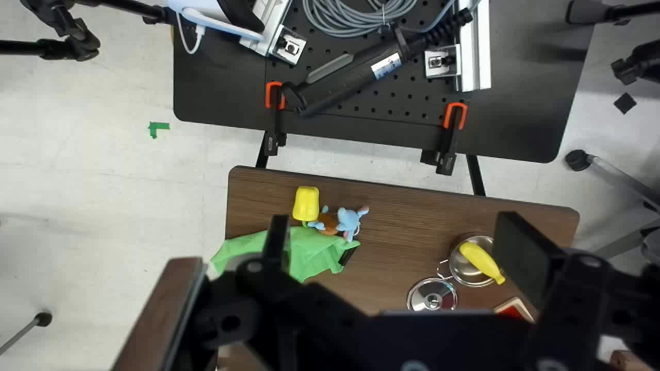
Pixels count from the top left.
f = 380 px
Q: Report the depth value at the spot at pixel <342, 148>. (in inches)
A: Maybe 53.5 inches.
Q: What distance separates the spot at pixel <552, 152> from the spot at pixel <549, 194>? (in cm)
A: I get 91.2 centimetres.
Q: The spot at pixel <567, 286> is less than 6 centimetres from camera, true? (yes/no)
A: no
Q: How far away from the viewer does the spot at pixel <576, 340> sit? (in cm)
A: I'd say 7.7 centimetres.
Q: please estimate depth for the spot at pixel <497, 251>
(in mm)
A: It's roughly 160 millimetres from the lens.
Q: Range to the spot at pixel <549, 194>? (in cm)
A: The camera is 140.3 centimetres from the spot at pixel <549, 194>.
